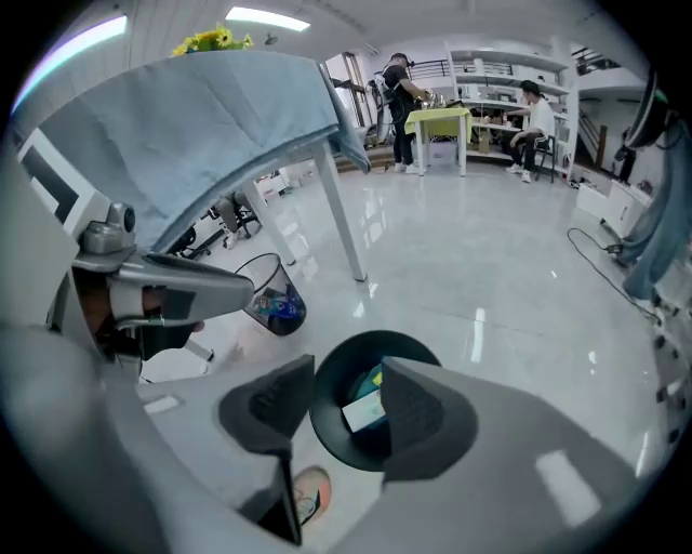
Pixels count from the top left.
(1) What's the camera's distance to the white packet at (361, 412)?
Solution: Estimated at 13 inches.
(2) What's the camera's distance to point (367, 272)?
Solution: Estimated at 30 inches.
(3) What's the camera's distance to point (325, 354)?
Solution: Estimated at 21 inches.
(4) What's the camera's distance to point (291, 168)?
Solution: Estimated at 114 inches.
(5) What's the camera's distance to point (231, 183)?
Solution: Estimated at 8 inches.
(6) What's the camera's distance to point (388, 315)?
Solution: Estimated at 23 inches.
